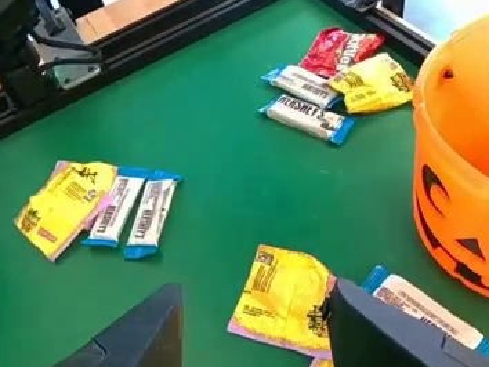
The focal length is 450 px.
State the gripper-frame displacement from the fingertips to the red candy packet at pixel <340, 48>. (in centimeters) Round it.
12 centimeters to the right, 6 centimeters up, 42 centimeters forward.
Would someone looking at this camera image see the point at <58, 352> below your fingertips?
Yes.
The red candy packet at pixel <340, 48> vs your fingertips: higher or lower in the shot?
Higher.
